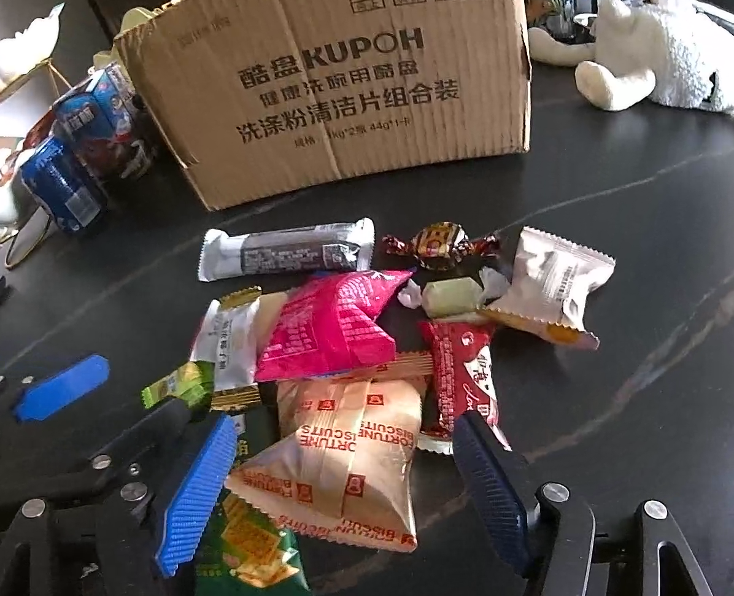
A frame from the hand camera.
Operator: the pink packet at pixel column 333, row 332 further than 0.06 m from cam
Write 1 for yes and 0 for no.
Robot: 1
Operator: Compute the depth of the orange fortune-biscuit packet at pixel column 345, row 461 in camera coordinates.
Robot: About 0.104 m.
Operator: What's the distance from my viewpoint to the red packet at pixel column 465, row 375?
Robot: 0.133 m from the camera.
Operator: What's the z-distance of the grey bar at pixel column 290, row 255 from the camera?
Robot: Its depth is about 0.200 m.
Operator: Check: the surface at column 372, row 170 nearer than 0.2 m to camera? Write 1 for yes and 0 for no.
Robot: 0
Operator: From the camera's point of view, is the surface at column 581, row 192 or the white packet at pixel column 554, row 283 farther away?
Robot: Probably the surface at column 581, row 192.
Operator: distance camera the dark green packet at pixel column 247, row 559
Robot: The dark green packet at pixel column 247, row 559 sits about 0.112 m away.
